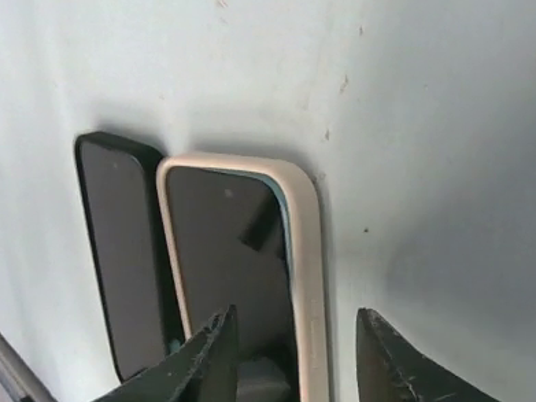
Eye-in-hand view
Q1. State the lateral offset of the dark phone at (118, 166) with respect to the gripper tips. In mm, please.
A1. It's 79 mm left.

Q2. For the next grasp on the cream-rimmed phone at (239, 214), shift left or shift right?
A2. left

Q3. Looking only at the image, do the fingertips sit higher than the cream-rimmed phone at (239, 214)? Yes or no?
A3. No.

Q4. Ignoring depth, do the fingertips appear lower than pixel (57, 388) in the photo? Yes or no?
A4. No.

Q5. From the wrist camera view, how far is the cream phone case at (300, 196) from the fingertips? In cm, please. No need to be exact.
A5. 4 cm.

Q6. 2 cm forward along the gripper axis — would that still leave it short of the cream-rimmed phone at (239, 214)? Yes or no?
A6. yes

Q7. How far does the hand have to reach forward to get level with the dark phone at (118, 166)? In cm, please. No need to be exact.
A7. Roughly 10 cm ahead of the tips.

